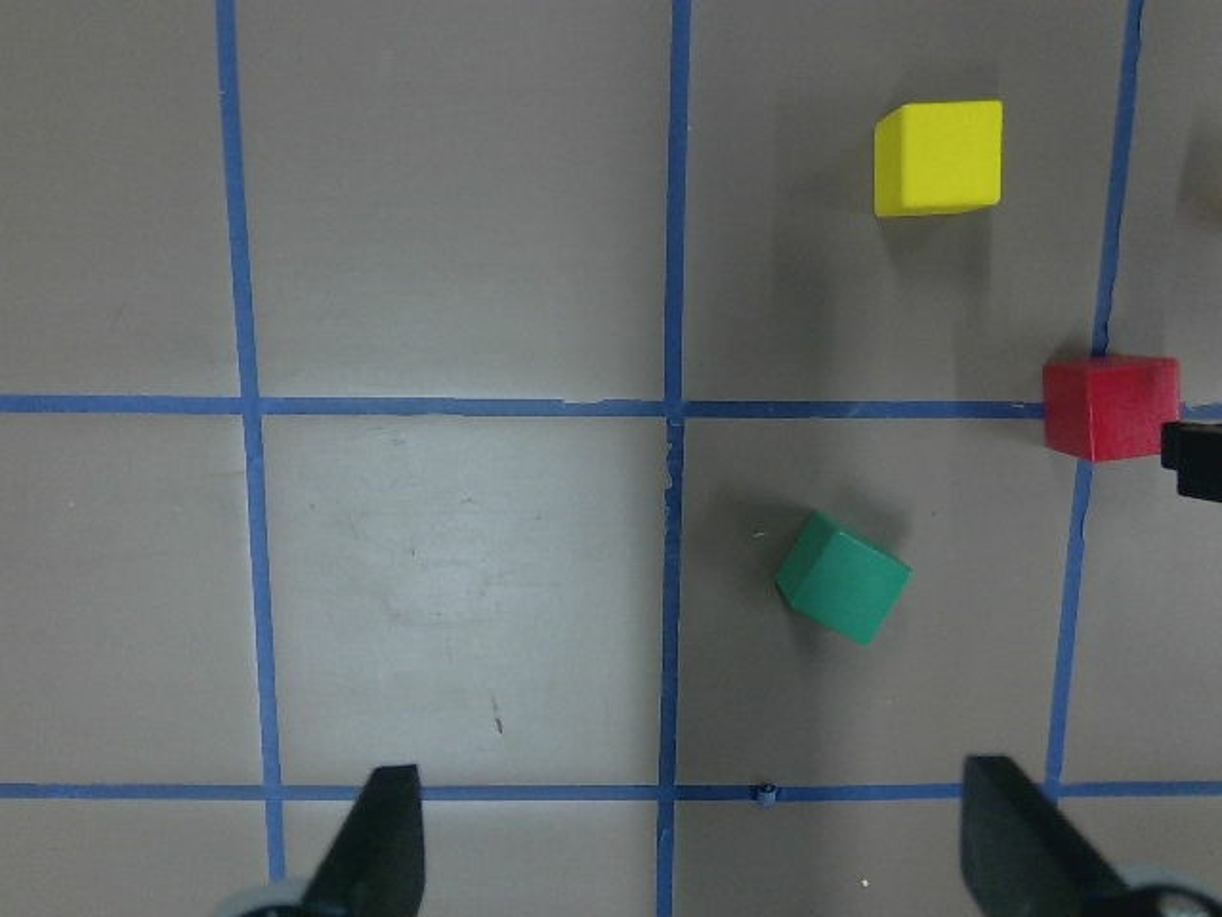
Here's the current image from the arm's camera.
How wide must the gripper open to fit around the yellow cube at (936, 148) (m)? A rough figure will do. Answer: about 0.06 m
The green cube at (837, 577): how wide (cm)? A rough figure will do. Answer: about 6 cm
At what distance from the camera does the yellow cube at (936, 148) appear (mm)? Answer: about 433 mm
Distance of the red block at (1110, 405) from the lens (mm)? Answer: about 458 mm
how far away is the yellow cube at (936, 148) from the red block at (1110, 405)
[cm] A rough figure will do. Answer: about 16 cm
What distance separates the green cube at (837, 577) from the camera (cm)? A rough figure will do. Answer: about 47 cm
